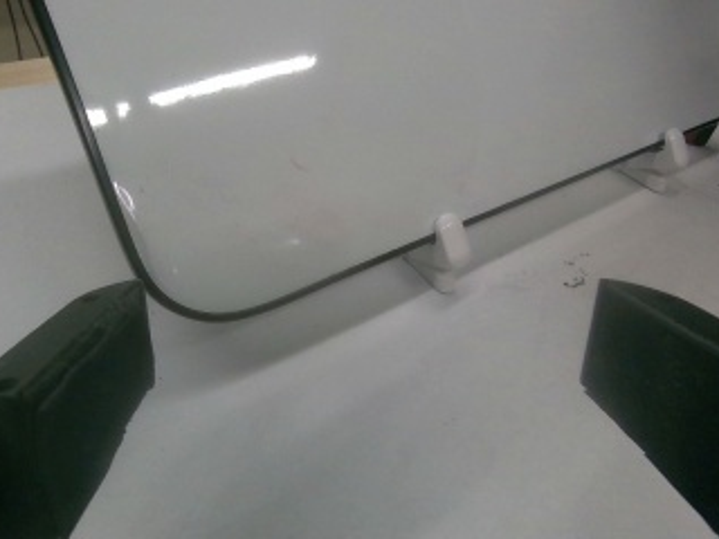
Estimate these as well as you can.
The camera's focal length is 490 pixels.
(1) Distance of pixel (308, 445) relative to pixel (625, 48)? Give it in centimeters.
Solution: 25.7 centimeters
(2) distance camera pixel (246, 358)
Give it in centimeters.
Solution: 18.3 centimeters
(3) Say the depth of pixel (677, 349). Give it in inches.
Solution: 3.1 inches
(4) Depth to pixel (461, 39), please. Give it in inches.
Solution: 8.3 inches
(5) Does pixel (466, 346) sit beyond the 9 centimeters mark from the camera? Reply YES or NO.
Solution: YES
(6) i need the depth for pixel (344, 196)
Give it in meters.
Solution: 0.183 meters
